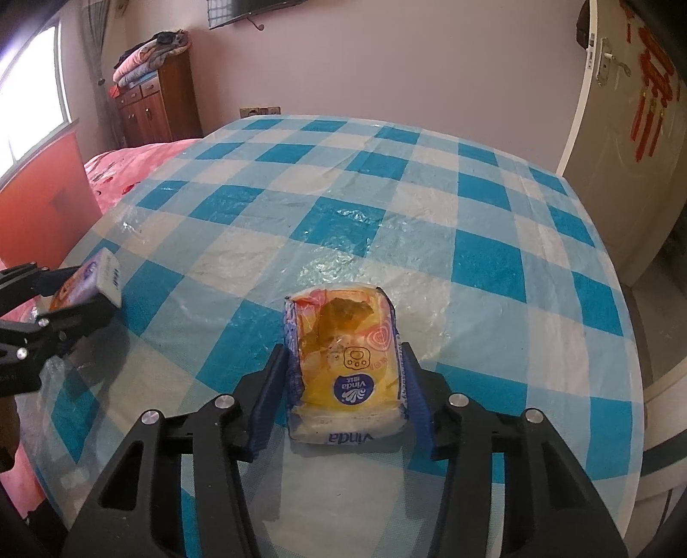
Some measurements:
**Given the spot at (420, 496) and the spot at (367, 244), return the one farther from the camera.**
the spot at (367, 244)

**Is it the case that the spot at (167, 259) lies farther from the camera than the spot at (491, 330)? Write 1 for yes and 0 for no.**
1

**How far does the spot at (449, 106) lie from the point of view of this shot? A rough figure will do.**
1.00 m

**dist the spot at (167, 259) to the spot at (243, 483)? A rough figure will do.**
0.17 m

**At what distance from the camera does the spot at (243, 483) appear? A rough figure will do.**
0.09 m

